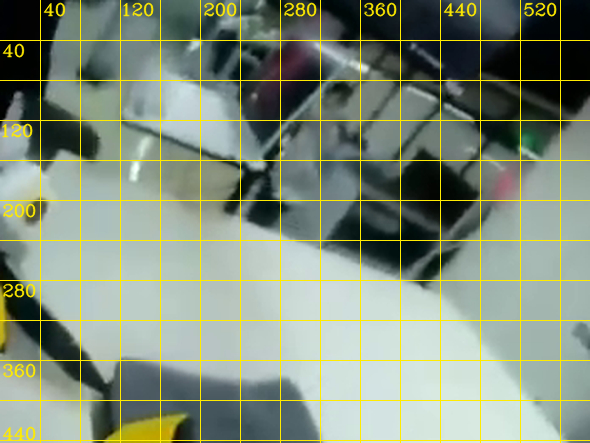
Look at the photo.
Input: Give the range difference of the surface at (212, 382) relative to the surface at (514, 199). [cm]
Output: About -245.3 centimeters.
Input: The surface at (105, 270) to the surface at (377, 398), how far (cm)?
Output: They're about 42.0 centimeters apart.
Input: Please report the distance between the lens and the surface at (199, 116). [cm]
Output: I'd say 66.9 centimeters.
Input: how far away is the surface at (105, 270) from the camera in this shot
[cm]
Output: Close to 39.9 centimeters.
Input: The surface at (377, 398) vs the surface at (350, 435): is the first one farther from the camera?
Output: yes
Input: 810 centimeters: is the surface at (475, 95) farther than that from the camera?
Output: no
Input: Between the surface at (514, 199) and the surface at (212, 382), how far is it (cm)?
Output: Around 317.8 centimeters.
